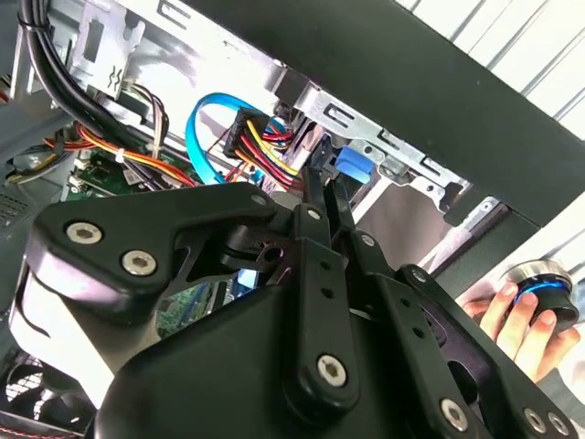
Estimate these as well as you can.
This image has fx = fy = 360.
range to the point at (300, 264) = 9.1 centimetres.
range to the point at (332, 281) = 8.9 centimetres.
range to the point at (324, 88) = 13.1 centimetres.
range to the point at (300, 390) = 6.1 centimetres.
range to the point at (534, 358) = 35.7 centimetres.
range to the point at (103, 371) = 6.3 centimetres.
